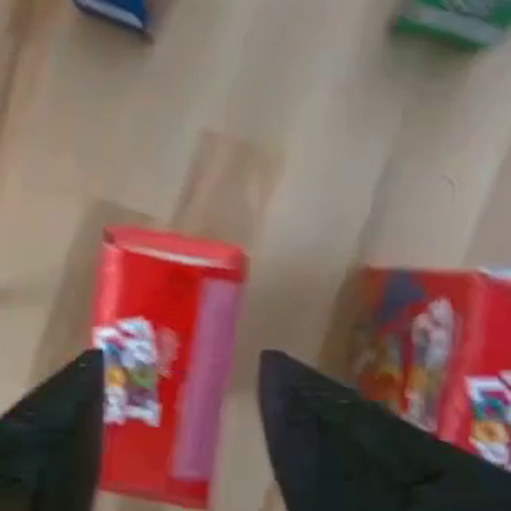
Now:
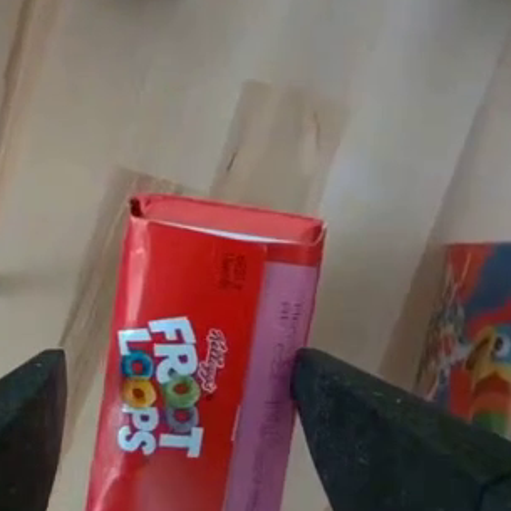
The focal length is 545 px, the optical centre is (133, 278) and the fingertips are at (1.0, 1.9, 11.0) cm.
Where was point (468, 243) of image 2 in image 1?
[378, 266]
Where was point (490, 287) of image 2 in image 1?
[388, 302]
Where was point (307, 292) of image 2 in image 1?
[233, 303]
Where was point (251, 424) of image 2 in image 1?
[196, 402]
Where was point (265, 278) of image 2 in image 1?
[203, 292]
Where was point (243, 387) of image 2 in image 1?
[189, 373]
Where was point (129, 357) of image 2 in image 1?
[105, 349]
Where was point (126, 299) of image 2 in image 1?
[101, 305]
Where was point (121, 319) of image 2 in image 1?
[97, 320]
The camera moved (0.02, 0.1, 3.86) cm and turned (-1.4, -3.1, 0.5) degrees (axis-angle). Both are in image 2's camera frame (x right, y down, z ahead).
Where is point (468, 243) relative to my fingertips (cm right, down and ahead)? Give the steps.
Match in image 1: (378, 266)
Lens distortion: small
With the camera's turn undone = (378, 266) rotated by (1.4, 3.1, -0.5) degrees = (414, 250)
Shift in x = 414 − 468 = -54 px
Pixels from centre = 414 − 133 = 281 px
Depth = (focal length × move right − pixels from centre × move ahead) / shift = (545 × 0.02 − 281 × 3.86) / (-54) = (10.9 − 1084.66) / (-54) = -1073.76 / (-54) = 19.9 cm
Right of the camera = (x − centre x) × depth / focal length = (468 − 133) × 19.9 / 545 = 12.2 cm
Down from the camera = (y − centre y) × depth / focal length = (243 − 278) × 19.9 / 545 = -1.3 cm
From the fingertips = (right, down, depth) − fingertips = (12.2, -1.3, 19.9) − (1.0, 1.9, 11.0) = (11.2, -3.2, 8.9) cm
If I closed now, would that point be between the fingertips? no
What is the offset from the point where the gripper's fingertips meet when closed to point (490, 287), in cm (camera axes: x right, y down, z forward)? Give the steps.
Match in image 1: (388, 302)
Lens distortion: small
With the camera's turn undone = (388, 302) rotated by (1.4, 3.1, -0.5) degrees = (425, 287)
Shift in x = 425 − 490 = -65 px
Pixels from centre = 425 − 133 = 292 px
Depth = (focal length × move right − pixels from centre × move ahead) / shift = (545 × 0.02 − 292 × 3.86) / (-65) = (10.9 − 1127.12) / (-65) = -1116.22 / (-65) = 17.2 cm
Right of the camera = (x − centre x) × depth / focal length = (490 − 133) × 17.2 / 545 = 11.3 cm
Down from the camera = (y − centre y) × depth / focal length = (287 − 278) × 17.2 / 545 = 0.3 cm
From the fingertips = (right, down, depth) − fingertips = (11.3, 0.3, 17.2) − (1.0, 1.9, 11.0) = (10.3, -1.6, 6.2) cm
If I closed now, would that point be between the fingertips? no
